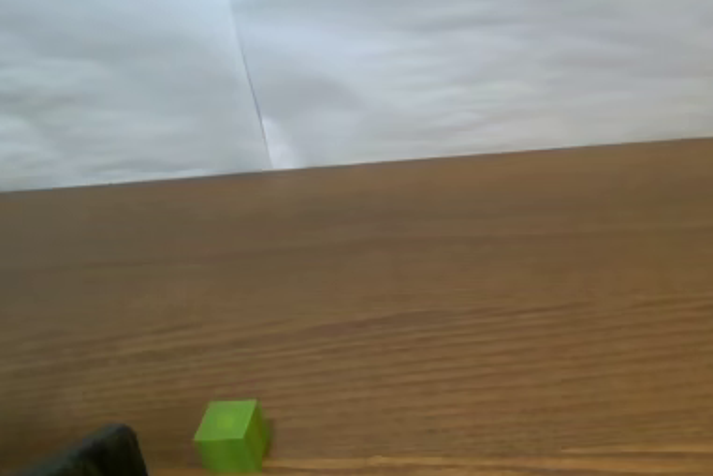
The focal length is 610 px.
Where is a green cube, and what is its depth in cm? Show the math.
Location: (231, 437)
Edges: (195, 436), (268, 436)
Size in pixels = 268 - 195 = 73 px
Physical size ≈ 3.6 cm
Distance = focal length · physical size / size in pixels = 610 · 3.6 / 73 = 30.1 cm
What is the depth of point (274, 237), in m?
0.530
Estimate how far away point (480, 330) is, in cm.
39.6
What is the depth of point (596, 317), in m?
0.394
